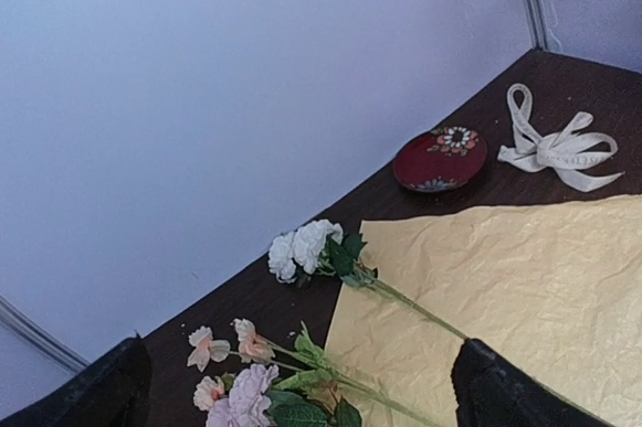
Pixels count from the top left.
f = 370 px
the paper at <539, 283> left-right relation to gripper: right
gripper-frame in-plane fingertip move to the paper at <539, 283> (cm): 26.2 right, then 16.2 down
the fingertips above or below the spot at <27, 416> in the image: above
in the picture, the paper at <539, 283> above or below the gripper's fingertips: above
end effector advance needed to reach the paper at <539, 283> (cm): 19.8
